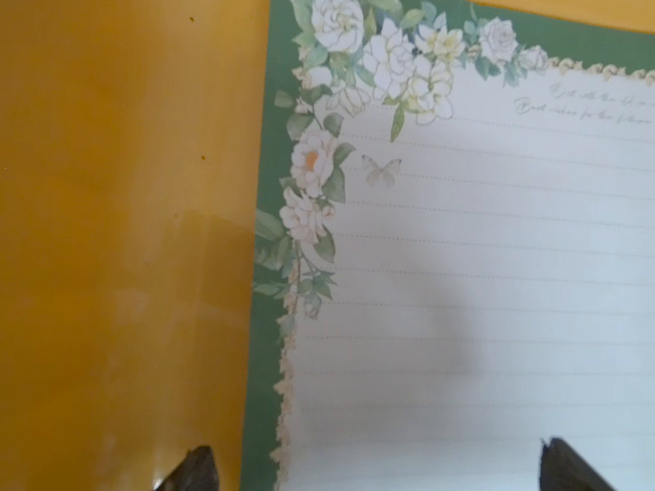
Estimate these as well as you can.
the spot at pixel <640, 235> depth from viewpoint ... 11.1 cm
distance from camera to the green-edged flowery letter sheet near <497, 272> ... 11.1 cm
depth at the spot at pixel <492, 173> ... 11.1 cm
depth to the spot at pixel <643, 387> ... 11.4 cm
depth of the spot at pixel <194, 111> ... 10.9 cm
